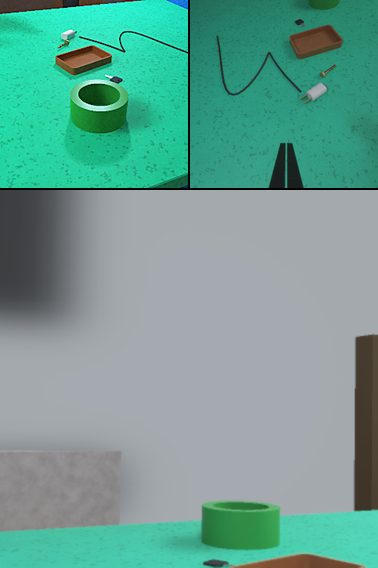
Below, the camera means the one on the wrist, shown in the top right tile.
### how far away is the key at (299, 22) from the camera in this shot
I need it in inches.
19.2 inches or so.

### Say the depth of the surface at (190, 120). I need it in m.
Roughly 0.342 metres from the viewpoint.

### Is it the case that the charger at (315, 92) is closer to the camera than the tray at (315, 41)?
Yes.

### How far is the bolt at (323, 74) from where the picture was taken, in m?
Maybe 0.352 metres.

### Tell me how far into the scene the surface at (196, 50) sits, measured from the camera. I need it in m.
0.477 metres from the camera.

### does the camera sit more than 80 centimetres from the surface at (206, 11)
No.

